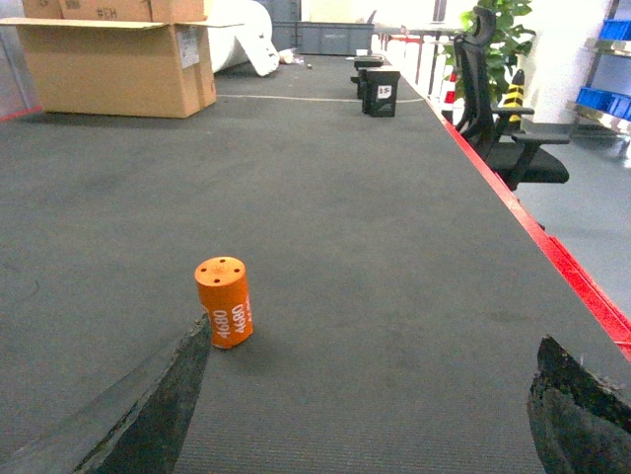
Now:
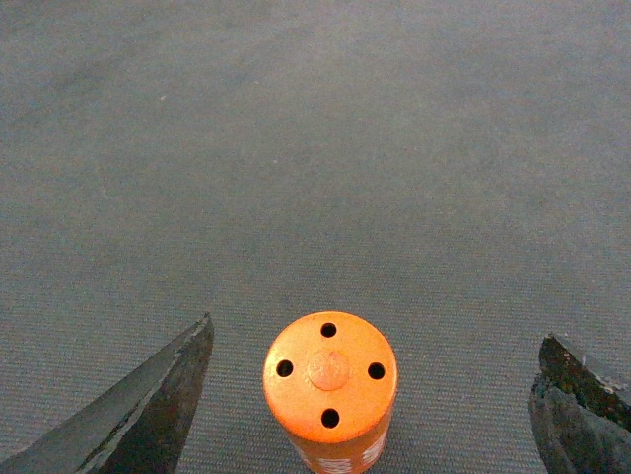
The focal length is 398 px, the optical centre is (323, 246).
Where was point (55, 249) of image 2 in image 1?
[86, 263]
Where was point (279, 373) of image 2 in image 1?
[201, 270]
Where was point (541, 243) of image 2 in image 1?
[349, 266]
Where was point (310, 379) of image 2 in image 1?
[212, 270]
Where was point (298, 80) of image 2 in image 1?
[240, 190]
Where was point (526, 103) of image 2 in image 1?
[369, 207]
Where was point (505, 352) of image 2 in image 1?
[315, 304]
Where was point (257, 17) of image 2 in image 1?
[221, 154]
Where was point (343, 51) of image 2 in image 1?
[272, 176]
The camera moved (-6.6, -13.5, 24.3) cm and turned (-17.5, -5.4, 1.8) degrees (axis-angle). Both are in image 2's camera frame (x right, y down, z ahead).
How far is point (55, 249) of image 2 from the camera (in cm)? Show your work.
Match in image 1: (86, 263)
Lens distortion: small
With the camera's turn undone = (86, 263) rotated by (17.5, 5.4, -1.8) degrees = (127, 148)
Shift in y = 148 - 249 = -101 px
Pixels from centre = 148 - 246 = -98 px
Depth = (focal length × move down - pixels from centre × move ahead) / shift = (398 × (-13.5) - (-98) × 24.3) / (-101) = (-5373 - (-2381.4)) / (-101) = -2991.6 / (-101) = 29.6 cm
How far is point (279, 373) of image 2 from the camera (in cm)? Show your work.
Match in image 1: (201, 270)
Lens distortion: small
With the camera's turn undone = (201, 270) rotated by (17.5, 5.4, -1.8) degrees = (237, 151)
Shift in y = 151 - 373 = -222 px
Pixels from centre = 151 - 246 = -95 px
Depth = (focal length × move down - pixels from centre × move ahead) / shift = (398 × (-13.5) - (-95) × 24.3) / (-222) = (-5373 - (-2308.5)) / (-222) = -3064.5 / (-222) = 13.8 cm
